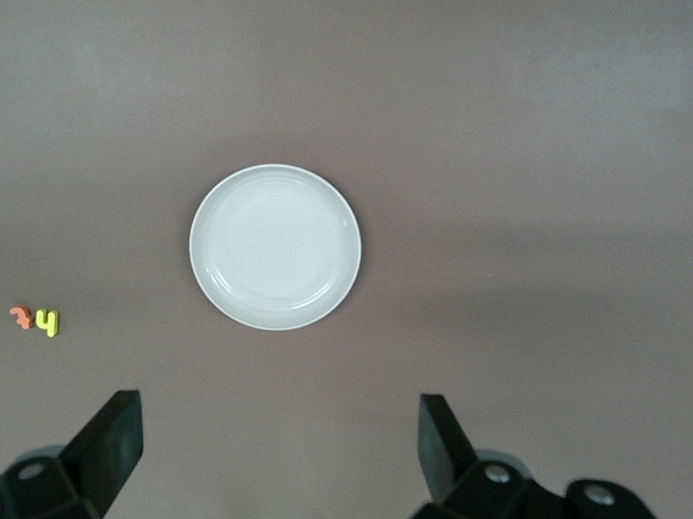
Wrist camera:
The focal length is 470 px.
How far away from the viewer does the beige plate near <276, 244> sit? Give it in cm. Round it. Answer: about 57 centimetres
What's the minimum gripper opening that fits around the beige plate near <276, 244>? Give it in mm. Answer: about 200 millimetres
